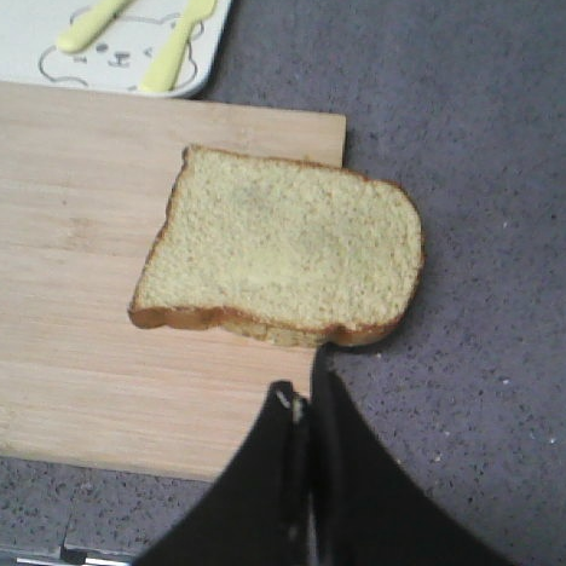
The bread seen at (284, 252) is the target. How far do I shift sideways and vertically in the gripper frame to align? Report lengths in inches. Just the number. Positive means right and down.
[-0.4, 1.4]
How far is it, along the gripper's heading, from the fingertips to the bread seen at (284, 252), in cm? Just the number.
19.9
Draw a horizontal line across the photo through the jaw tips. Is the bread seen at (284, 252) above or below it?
above
